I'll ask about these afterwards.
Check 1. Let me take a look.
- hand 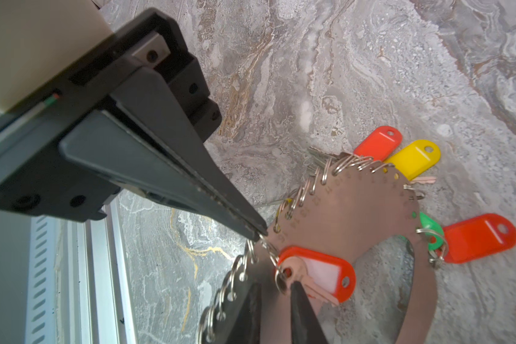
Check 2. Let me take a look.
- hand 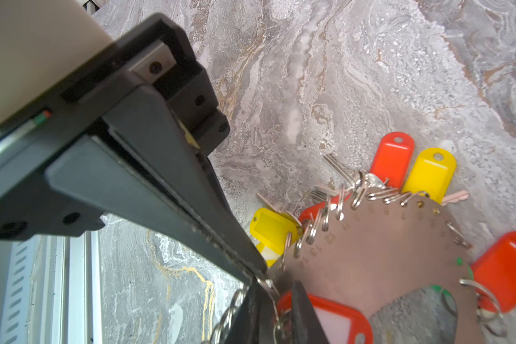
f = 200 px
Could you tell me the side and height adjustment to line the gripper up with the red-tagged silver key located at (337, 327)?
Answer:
right: 29 millimetres / down: 9 millimetres
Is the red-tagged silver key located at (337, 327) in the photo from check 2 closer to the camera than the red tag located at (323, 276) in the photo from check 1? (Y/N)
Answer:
Y
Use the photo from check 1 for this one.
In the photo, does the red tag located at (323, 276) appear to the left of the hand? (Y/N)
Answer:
N
